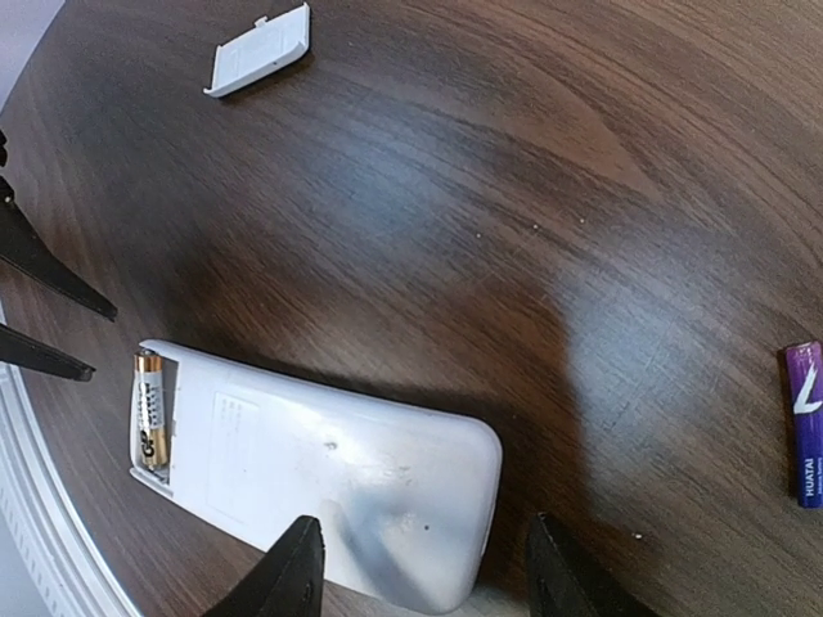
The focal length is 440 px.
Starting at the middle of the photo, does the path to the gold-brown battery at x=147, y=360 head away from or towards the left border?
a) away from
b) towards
b
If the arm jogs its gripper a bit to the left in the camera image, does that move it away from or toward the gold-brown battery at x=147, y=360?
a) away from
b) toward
b
